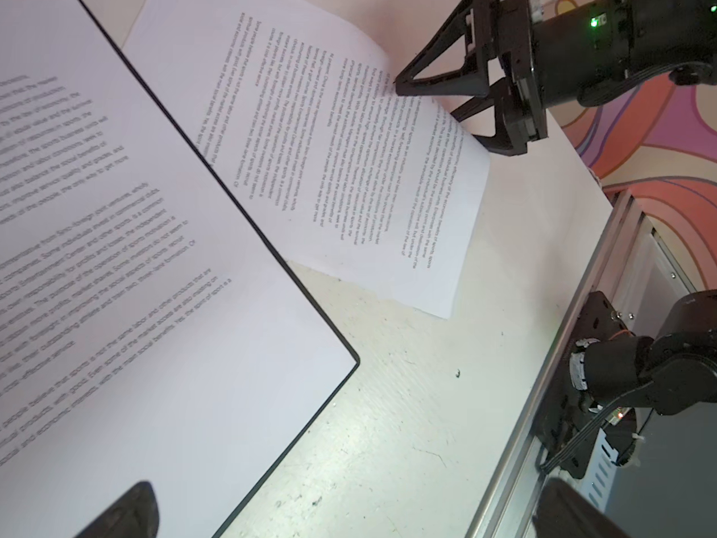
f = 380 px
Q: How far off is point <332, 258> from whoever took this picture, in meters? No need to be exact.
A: Its depth is about 0.30 m.
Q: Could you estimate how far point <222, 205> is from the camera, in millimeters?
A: Maybe 265 mm.
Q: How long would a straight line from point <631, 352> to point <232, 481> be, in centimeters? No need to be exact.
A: They're about 36 cm apart.
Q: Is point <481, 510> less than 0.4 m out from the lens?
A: Yes.
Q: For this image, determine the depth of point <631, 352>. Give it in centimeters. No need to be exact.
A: It's 36 cm away.
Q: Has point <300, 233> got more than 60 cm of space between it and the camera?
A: No.
